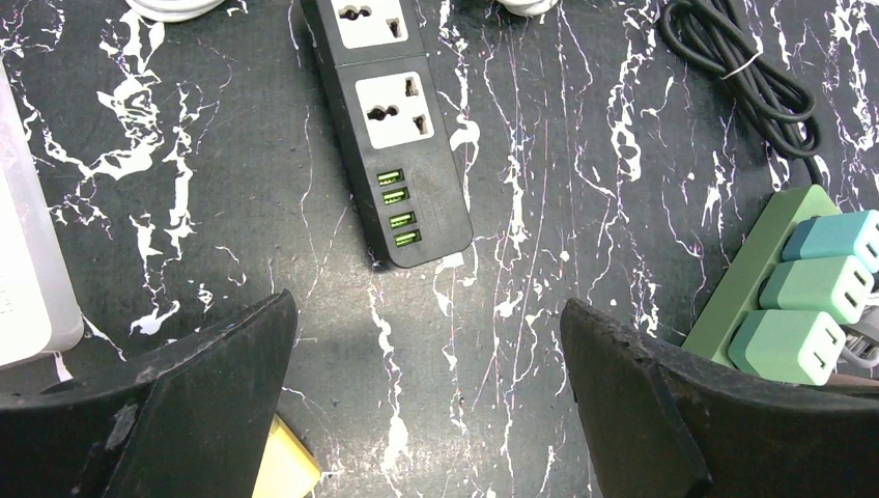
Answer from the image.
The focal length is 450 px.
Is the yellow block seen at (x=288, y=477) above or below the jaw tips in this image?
The yellow block seen at (x=288, y=477) appears below the jaw tips in the image.
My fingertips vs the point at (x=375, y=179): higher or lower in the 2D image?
In the 2D image, the fingertips appear lower than the point at (x=375, y=179).
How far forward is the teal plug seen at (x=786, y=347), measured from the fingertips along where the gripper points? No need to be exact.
The teal plug seen at (x=786, y=347): 4 cm.
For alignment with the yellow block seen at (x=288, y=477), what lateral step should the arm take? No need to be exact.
Maybe 6 cm to the left.
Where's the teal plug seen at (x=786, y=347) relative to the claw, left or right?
Right for the teal plug seen at (x=786, y=347).
